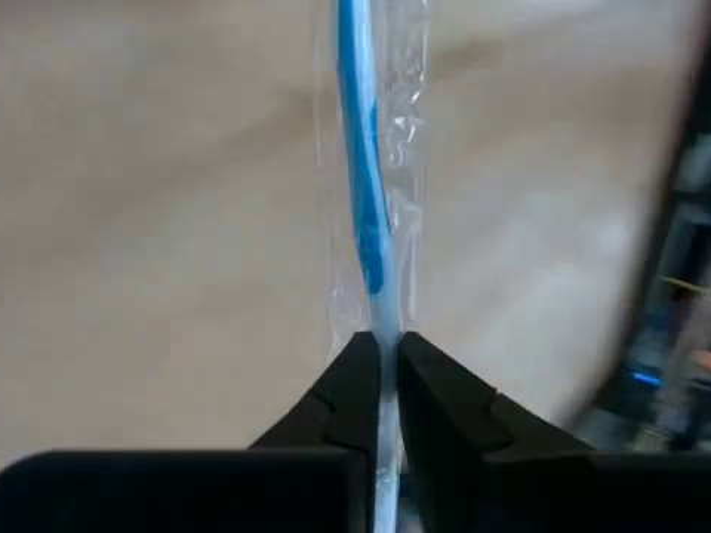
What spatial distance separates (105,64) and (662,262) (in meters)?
0.639

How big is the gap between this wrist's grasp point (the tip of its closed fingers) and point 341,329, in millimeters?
123

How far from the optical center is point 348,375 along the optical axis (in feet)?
0.265

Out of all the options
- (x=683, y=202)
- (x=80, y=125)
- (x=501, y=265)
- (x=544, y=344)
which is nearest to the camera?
(x=80, y=125)

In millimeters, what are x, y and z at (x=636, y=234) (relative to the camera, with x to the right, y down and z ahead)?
(317, -36, 548)

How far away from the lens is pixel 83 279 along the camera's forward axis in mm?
138

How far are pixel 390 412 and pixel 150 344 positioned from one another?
0.331 feet

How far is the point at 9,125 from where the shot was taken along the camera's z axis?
4.43 inches

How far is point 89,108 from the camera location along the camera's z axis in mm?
124

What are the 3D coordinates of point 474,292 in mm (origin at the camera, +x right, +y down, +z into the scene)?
(78, 17, 318)

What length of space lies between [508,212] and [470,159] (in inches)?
2.72

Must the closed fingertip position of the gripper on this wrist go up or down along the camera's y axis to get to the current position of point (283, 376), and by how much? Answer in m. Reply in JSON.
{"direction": "down", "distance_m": 0.031}

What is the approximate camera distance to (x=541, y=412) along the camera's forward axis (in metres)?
0.537

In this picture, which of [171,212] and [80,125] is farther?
[171,212]

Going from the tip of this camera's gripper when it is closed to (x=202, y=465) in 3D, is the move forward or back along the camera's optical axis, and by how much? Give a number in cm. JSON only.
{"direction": "back", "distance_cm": 7.5}

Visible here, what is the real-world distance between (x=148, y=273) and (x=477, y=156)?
182mm

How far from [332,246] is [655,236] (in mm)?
512

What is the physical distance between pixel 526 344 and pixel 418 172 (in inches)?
9.90

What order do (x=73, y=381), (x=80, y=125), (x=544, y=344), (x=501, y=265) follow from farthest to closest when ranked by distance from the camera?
(x=544, y=344) > (x=501, y=265) > (x=73, y=381) > (x=80, y=125)

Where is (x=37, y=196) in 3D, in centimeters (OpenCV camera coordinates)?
(-8.4, -1.9, 12.2)

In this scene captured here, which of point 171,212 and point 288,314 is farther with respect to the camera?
point 288,314

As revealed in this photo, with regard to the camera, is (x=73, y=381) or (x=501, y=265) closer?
(x=73, y=381)

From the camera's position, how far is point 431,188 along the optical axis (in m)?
0.242

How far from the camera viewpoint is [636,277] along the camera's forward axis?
0.609 metres

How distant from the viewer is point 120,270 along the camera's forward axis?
0.476 ft

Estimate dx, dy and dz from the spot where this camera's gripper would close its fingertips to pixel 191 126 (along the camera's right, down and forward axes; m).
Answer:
(-0.057, -0.062, 0.035)

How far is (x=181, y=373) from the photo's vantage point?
17.5 cm
